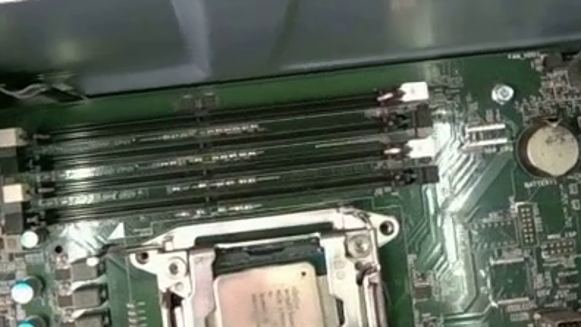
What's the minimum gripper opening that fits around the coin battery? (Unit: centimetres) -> 2
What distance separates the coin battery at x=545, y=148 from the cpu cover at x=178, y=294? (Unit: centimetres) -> 15
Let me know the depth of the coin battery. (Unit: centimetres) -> 22
